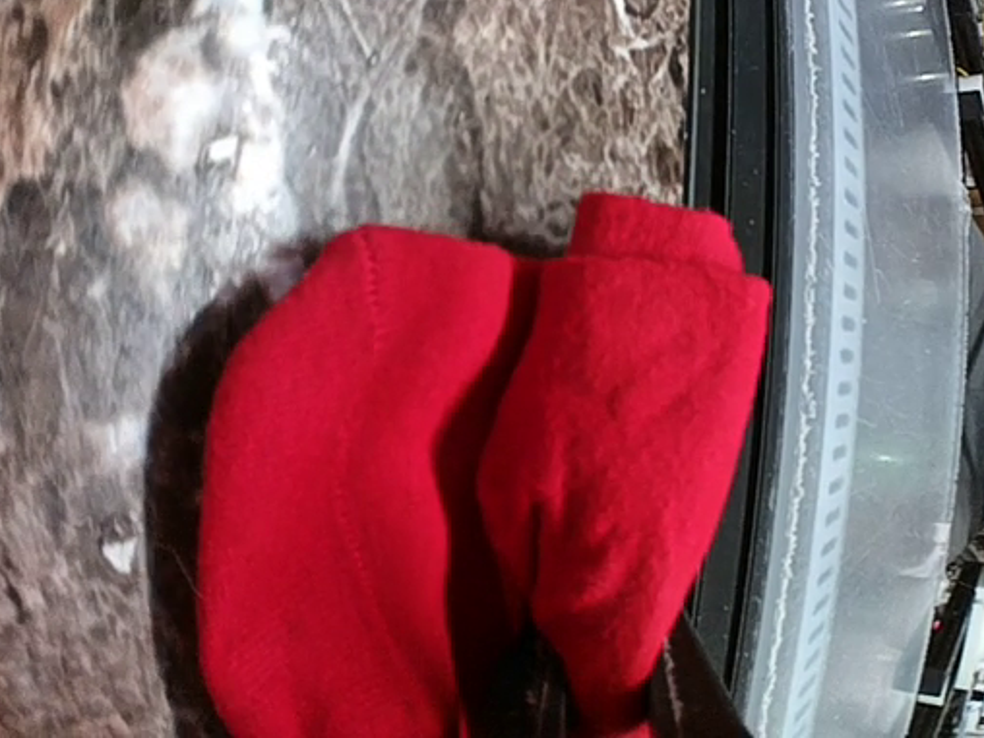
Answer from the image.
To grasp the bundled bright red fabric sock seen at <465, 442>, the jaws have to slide left.
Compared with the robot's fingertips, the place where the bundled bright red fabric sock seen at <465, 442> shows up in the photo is higher.
